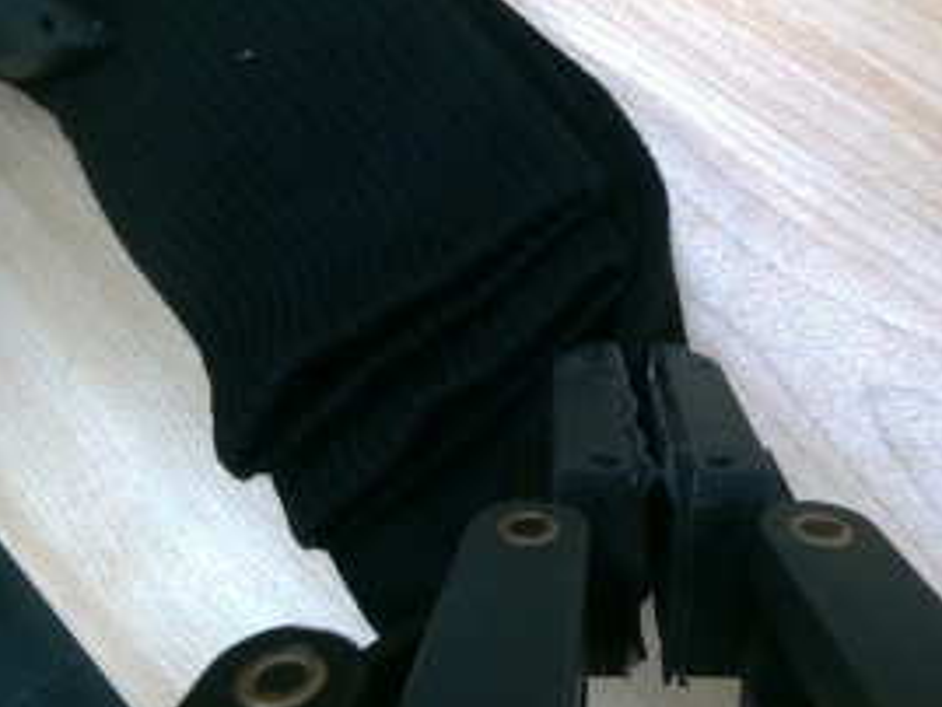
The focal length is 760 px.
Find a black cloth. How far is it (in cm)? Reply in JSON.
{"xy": [372, 176], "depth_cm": 13.0}
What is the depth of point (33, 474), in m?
0.154
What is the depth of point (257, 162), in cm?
13.4
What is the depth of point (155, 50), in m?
0.135
